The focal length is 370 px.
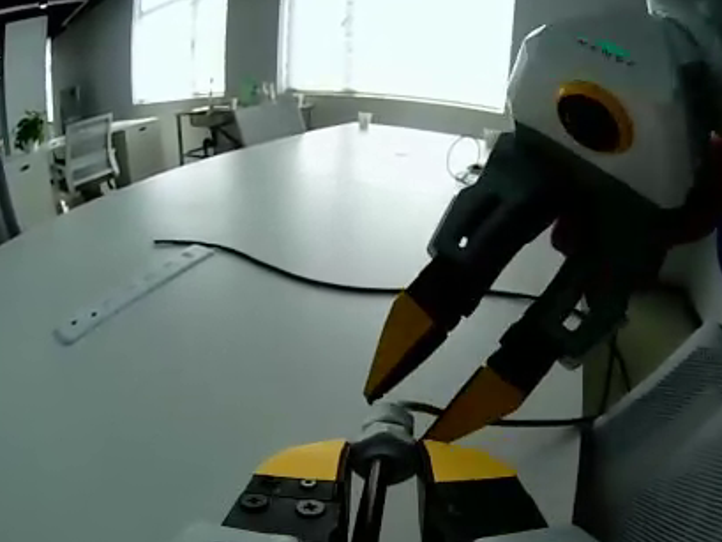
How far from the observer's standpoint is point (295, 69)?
8.785ft

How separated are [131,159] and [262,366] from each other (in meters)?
3.46

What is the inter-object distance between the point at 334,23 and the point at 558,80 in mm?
2900

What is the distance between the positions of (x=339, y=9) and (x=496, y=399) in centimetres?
294.2

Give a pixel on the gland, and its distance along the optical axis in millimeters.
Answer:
(380, 438), 109 millimeters

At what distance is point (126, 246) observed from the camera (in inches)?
24.11

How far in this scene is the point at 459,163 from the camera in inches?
48.77

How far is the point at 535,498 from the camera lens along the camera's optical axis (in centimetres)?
23.9

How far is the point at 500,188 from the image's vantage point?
14.6 cm

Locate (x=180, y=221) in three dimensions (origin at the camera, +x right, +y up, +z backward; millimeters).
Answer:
(-379, 104, -716)

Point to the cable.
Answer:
[521, 422]

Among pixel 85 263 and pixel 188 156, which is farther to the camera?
pixel 188 156

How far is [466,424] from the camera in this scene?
129mm

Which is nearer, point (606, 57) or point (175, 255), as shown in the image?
point (606, 57)

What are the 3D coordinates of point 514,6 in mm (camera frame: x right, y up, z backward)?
(892, 1600, -1686)

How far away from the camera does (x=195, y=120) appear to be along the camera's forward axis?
2852 millimetres

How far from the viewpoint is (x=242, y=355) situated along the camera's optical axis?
1.263ft

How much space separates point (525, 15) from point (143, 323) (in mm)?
2380

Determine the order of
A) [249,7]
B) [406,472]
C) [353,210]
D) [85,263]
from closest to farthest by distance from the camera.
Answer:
[406,472], [85,263], [353,210], [249,7]
